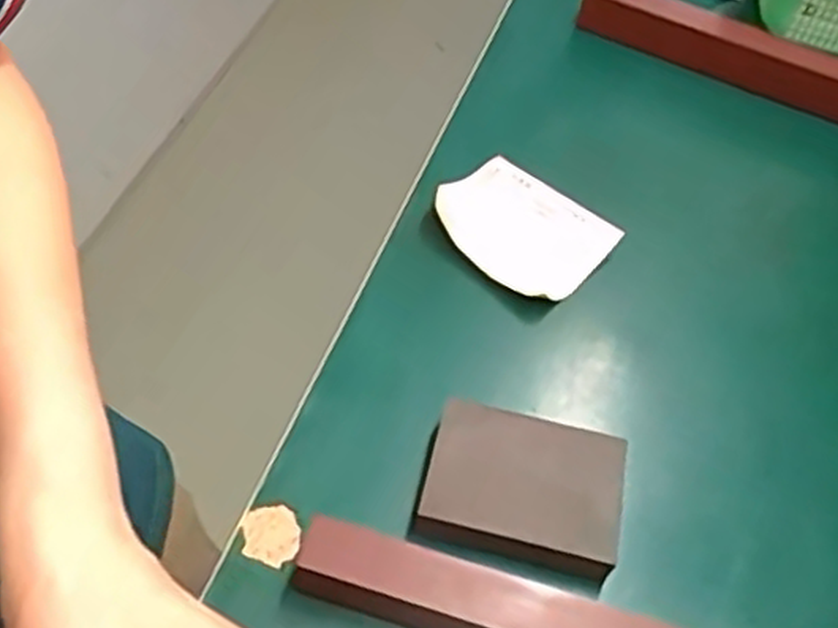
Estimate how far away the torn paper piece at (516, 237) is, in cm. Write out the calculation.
Edges: (440, 184), (590, 275)
True size: about 11.5 cm
Apparent size = sqrt((590 - 440)^2 + (275 - 184)^2) = 175 px
Focal length: about 890 px
Depth = focal length * true size / apparent size = 890 * 11.5 / 175 = 58.5 cm
